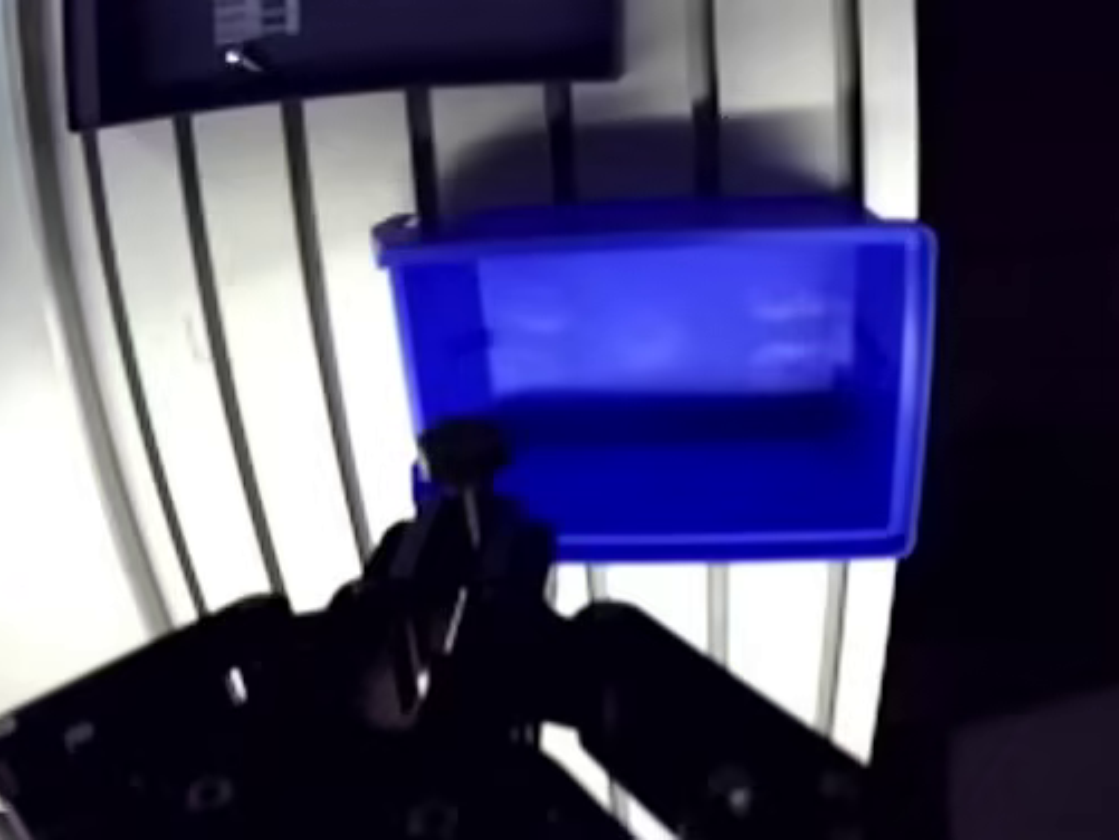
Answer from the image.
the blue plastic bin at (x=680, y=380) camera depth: 0.315 meters
